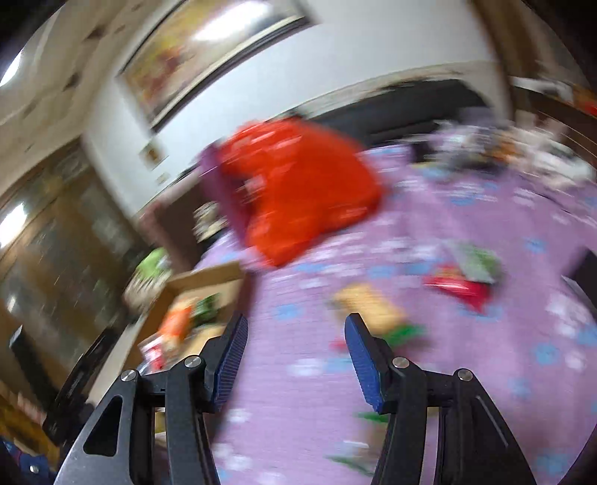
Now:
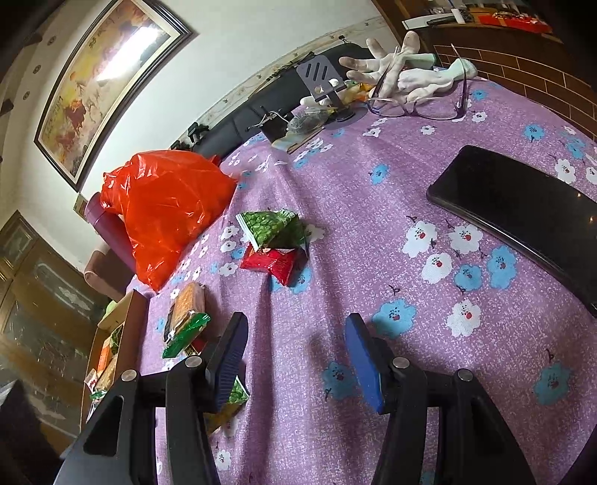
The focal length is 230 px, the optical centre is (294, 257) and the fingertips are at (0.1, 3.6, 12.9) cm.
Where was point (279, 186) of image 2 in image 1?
[450, 218]
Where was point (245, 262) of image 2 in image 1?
[436, 281]
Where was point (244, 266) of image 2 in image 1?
[434, 284]
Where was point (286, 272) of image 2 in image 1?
[479, 302]
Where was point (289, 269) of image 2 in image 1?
[482, 301]
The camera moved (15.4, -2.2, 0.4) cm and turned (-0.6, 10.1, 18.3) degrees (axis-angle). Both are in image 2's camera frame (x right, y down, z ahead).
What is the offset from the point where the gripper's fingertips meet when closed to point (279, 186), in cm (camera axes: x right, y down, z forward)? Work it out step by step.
In image 1: (450, 218)
Lens distortion: too large to triangulate
Depth by eye ≈ 28.2 cm
Right of the camera ≈ -2.0 cm
Down from the camera ≈ -9.0 cm
Offset = (right, down, depth) - fingertips = (-2.0, -9.0, 28.2) - (0.1, 3.6, 12.9) = (-2.1, -12.6, 15.3) cm
Is that point where the fingertips would close? no
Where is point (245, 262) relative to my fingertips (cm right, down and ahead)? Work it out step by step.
In image 1: (436, 281)
Lens distortion: too large to triangulate
Depth by eye ≈ 21.2 cm
Right of the camera = (x - centre x) * depth / focal length = (245 - 294) * 21.2 / 230 = -4.5 cm
Down from the camera = (y - centre y) * depth / focal length = (262 - 257) * 21.2 / 230 = 0.5 cm
Offset = (right, down, depth) - fingertips = (-4.5, 0.5, 21.2) - (0.1, 3.6, 12.9) = (-4.6, -3.1, 8.3) cm
Is that point where the fingertips would close? no
